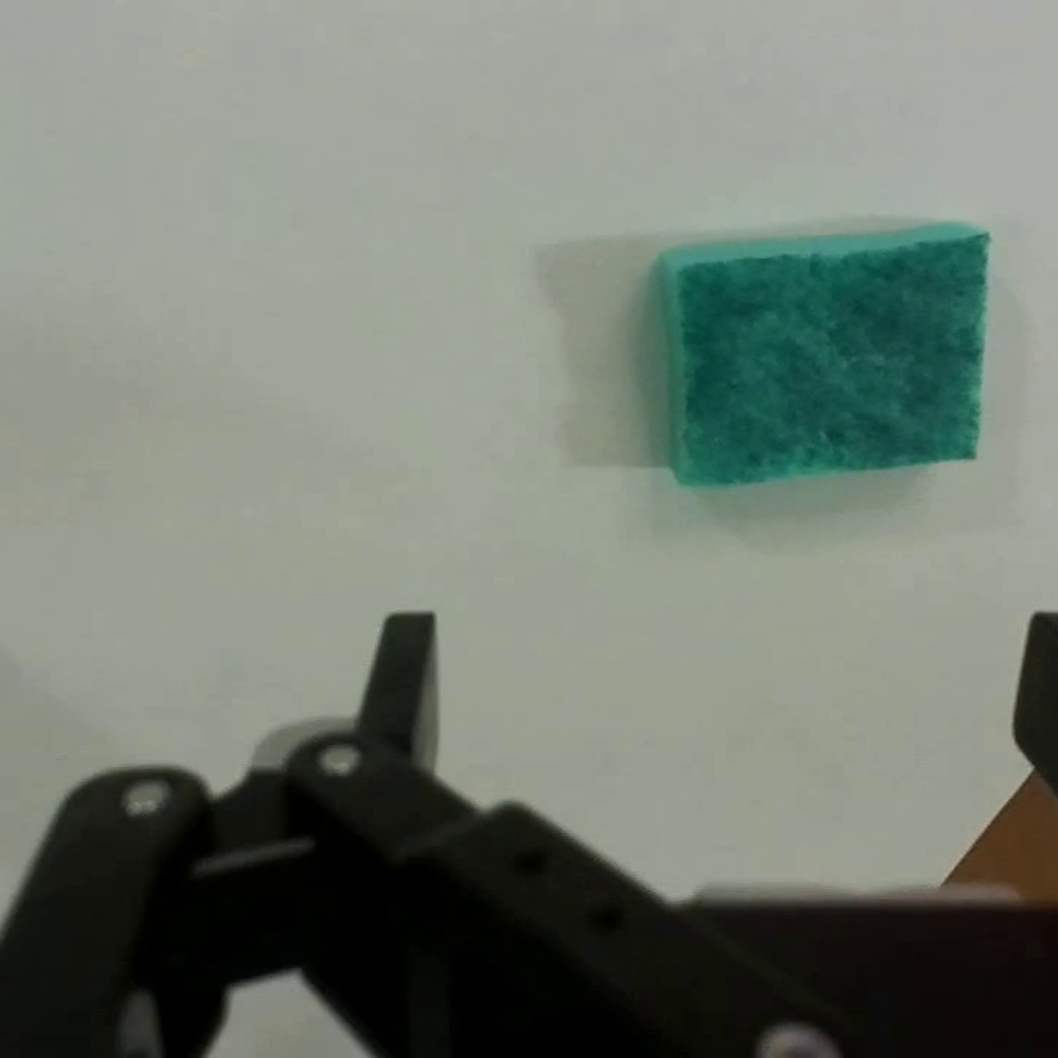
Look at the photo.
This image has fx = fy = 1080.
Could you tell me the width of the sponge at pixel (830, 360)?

Roughly 83 mm.

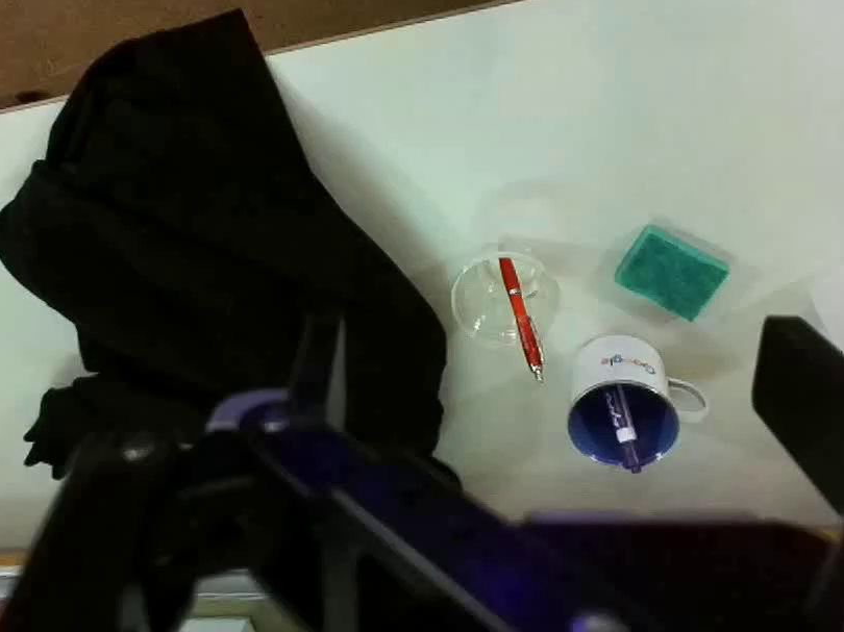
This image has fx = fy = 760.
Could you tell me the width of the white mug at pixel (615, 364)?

Roughly 90 mm.

